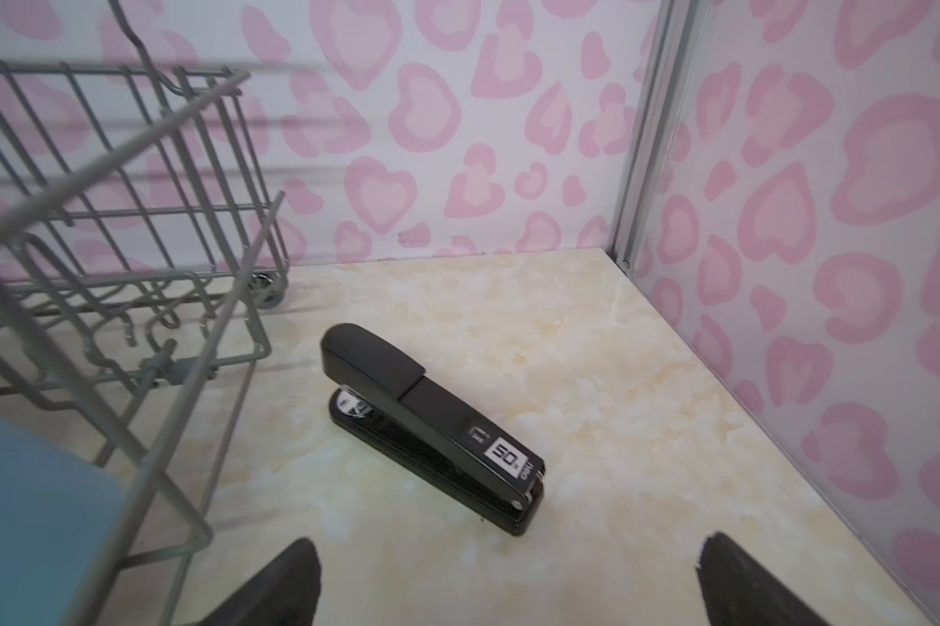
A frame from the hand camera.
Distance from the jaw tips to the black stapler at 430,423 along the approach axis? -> 9.9 cm.
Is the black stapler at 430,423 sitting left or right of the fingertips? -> Left.
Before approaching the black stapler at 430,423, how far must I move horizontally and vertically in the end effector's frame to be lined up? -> Left: 3.8 cm and down: 3.8 cm.
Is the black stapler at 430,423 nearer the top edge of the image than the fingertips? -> Yes.
